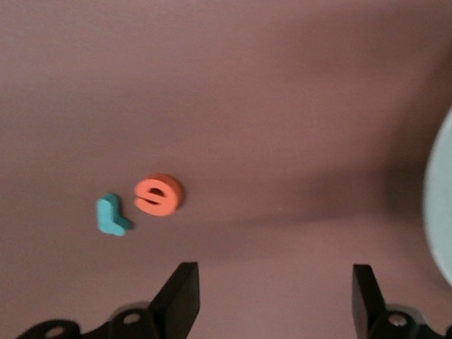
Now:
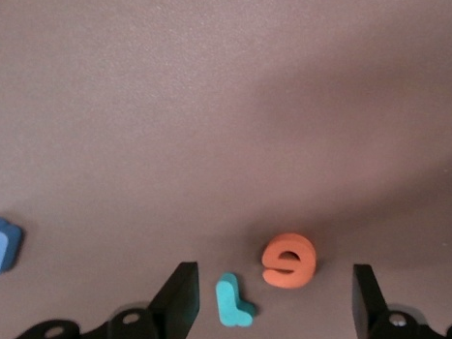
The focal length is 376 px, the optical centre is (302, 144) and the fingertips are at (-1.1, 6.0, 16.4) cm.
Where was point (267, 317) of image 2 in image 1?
[139, 232]
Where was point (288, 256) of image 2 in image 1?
[155, 192]
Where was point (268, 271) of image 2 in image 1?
[139, 199]
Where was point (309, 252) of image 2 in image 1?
[172, 192]
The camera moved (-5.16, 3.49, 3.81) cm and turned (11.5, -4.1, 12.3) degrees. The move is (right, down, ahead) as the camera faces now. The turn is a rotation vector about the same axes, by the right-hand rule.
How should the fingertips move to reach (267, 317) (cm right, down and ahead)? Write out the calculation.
Match in image 1: (139, 232)
Lens distortion: small
Without the rotation = (139, 232) rotated by (-11.5, 4.1, -12.3) degrees = (190, 345)
Parallax in x = 190 - 267 = -77 px
Pixels from centre = 190 - 302 = -112 px
Depth = (focal length * move right - pixels from centre * move ahead) / parallax = (376 * (-5.16) - (-112) * 3.81) / (-77) = (-1940.16 - (-426.72)) / (-77) = -1513.44 / (-77) = 19.7 cm
Right of the camera = (x - centre x) * depth / focal length = (267 - 302) * 19.7 / 376 = -1.8 cm
Down from the camera = (y - centre y) * depth / focal length = (317 - 144) * 19.7 / 376 = 9.1 cm
Offset = (right, down, depth) - fingertips = (-1.8, 9.1, 19.7) - (-1.1, 6.0, 16.4) = (-0.7, 3.1, 3.3) cm
Would the fingertips close on that exact spot? no
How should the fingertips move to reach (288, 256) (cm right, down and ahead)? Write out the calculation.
Match in image 1: (155, 192)
Lens distortion: small
Without the rotation = (155, 192) rotated by (-11.5, 4.1, -12.3) degrees = (200, 298)
Parallax in x = 200 - 288 = -88 px
Pixels from centre = 200 - 302 = -102 px
Depth = (focal length * move right - pixels from centre * move ahead) / parallax = (376 * (-5.16) - (-102) * 3.81) / (-88) = (-1940.16 - (-388.62)) / (-88) = -1551.54 / (-88) = 17.6 cm
Right of the camera = (x - centre x) * depth / focal length = (288 - 302) * 17.6 / 376 = -0.7 cm
Down from the camera = (y - centre y) * depth / focal length = (256 - 144) * 17.6 / 376 = 5.2 cm
Offset = (right, down, depth) - fingertips = (-0.7, 5.2, 17.6) - (-1.1, 6.0, 16.4) = (0.4, -0.8, 1.2) cm
Would the fingertips close on that exact spot? maybe
